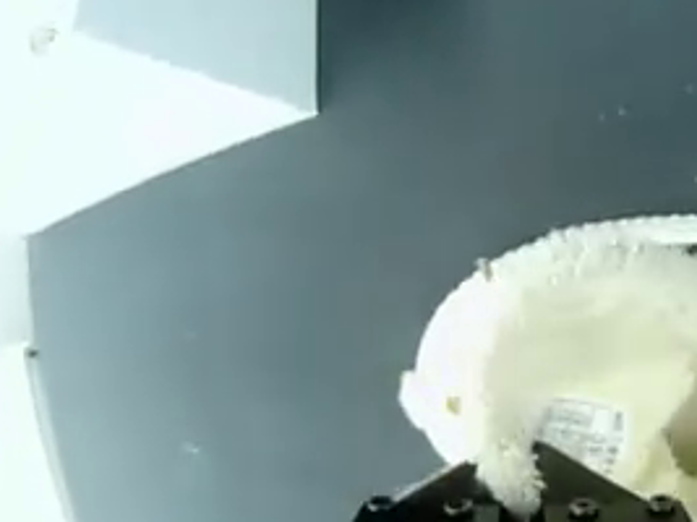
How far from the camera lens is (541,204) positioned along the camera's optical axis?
0.209 metres

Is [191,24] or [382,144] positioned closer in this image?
[191,24]

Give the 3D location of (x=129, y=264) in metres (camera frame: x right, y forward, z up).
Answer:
(-0.160, 0.375, -0.003)

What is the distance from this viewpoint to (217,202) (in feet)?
1.042

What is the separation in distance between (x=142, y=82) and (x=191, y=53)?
0.023 meters

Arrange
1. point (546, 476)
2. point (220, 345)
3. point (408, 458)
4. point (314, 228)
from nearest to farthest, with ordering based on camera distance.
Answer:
point (546, 476), point (408, 458), point (314, 228), point (220, 345)

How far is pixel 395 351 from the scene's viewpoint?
24.8cm

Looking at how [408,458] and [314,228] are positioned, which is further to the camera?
[314,228]

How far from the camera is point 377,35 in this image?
257 millimetres

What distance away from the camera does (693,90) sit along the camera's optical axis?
0.569 feet

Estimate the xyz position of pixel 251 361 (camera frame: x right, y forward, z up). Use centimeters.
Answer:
(-5.6, 30.2, -5.4)

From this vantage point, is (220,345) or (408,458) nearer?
(408,458)

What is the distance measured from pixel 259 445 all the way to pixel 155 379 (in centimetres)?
10.4

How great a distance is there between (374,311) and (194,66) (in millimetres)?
134

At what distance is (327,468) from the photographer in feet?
0.897

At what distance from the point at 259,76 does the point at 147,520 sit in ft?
1.123

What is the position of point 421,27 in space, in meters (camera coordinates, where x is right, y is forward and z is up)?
(0.029, 0.243, 0.110)

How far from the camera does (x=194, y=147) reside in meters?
0.303

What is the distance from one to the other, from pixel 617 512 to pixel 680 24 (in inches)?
7.55

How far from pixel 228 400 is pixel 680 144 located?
10.66 inches

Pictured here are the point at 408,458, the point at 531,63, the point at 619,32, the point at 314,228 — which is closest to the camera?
the point at 619,32

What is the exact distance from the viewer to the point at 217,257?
317mm

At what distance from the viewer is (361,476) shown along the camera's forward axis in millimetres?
261
